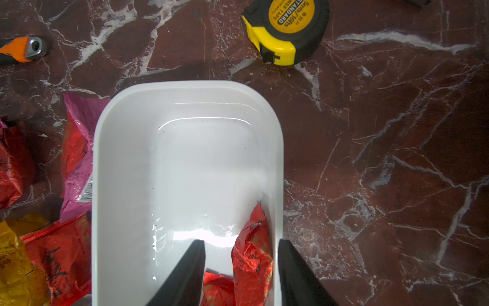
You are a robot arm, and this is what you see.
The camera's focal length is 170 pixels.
Horizontally, the yellow tape measure at (x=286, y=24) is offset from the gripper to the right.
Measured left/right from the fingertips, the white storage box at (x=189, y=150) sits 6.3 centimeters to the left.
Per the wrist feed, pointing the jaws at the yellow tape measure at (x=286, y=24) needs a move up.
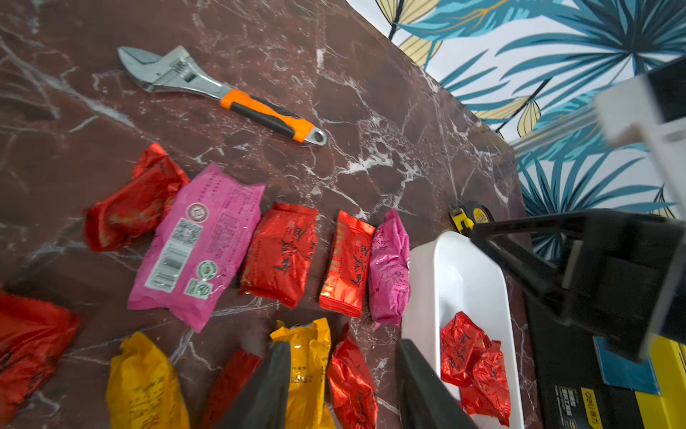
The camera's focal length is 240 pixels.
Horizontally, the yellow tea bag at (x=144, y=398) is offset from the gripper to the left.
Measured left/right from the fingertips, the pink sachet at (x=203, y=234) sits 10.9 centimeters to the left.
Per the wrist feed, pointing the jaws at the yellow tea bag at (x=144, y=398) needs a move down.
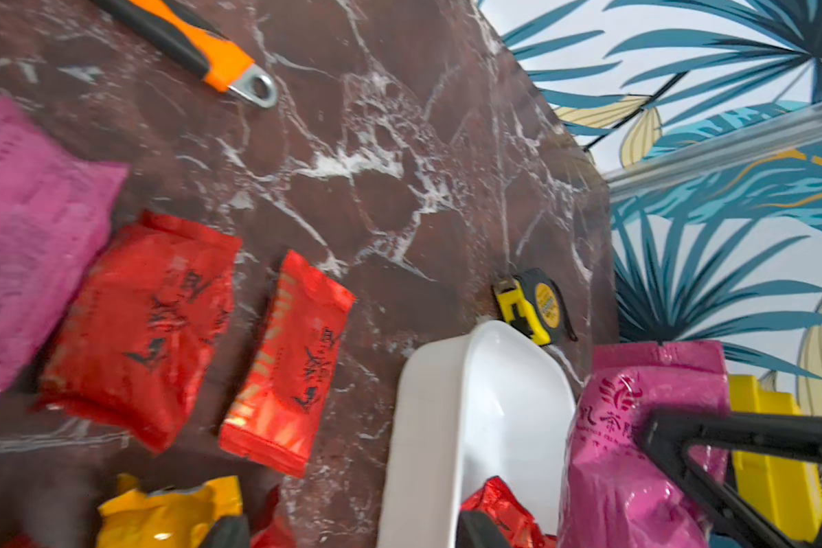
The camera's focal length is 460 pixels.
Horizontally, the yellow tape measure at (x=528, y=296) is offset from the gripper to the right.
Measured left/right from the fingertips, the red tea bag at (x=272, y=421) sits 4.0 centimeters to the left.
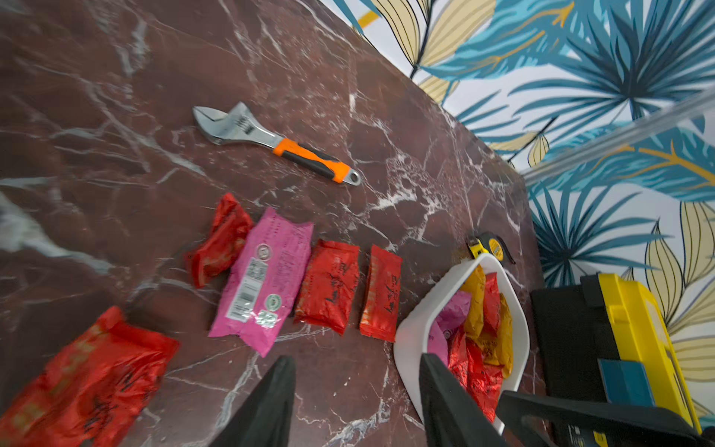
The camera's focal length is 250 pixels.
Horizontally, the pink sachet at (x=259, y=294) is offset from the gripper to the left.
Measured left/right from the fingertips, the yellow tea bag at (x=473, y=286) sits 17.4 centimeters to the right.
